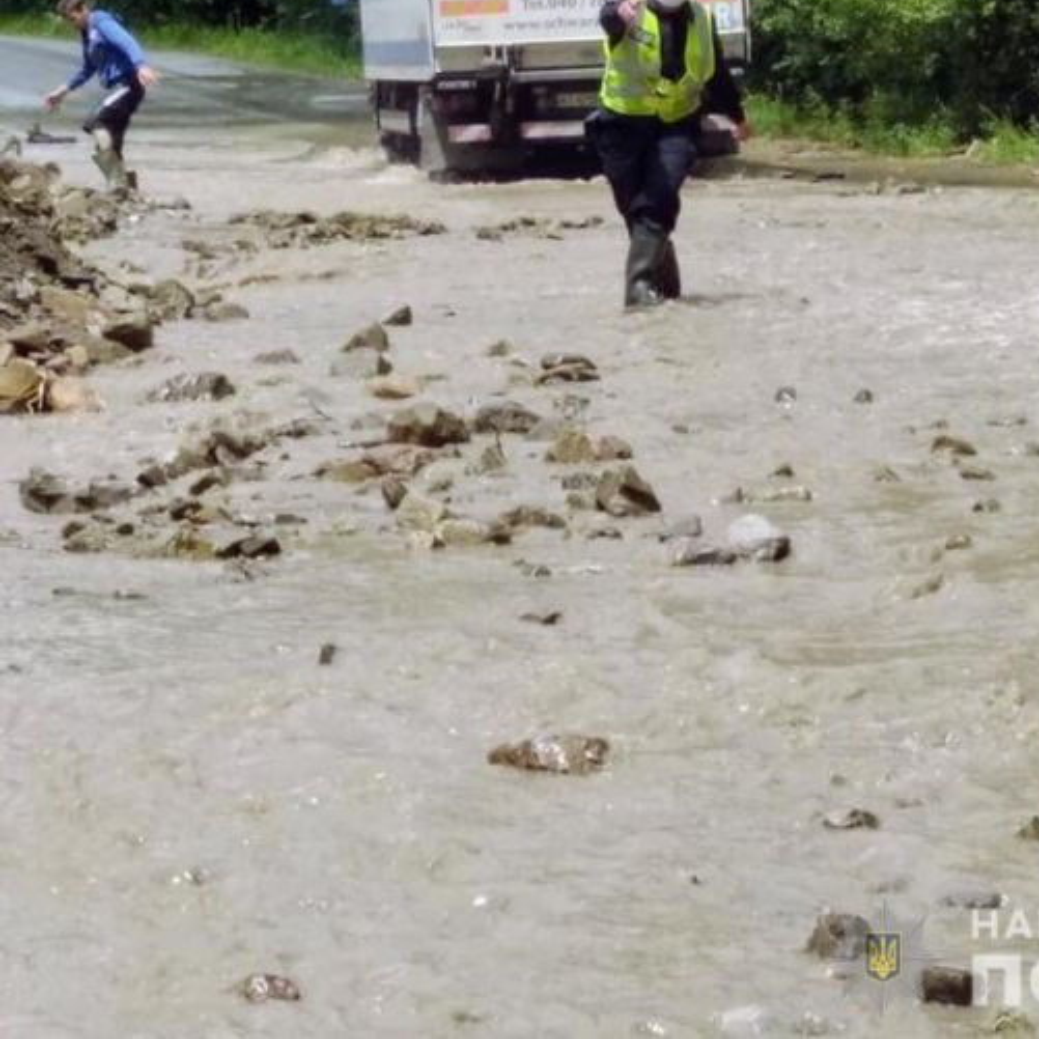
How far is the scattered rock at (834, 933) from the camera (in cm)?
544.5
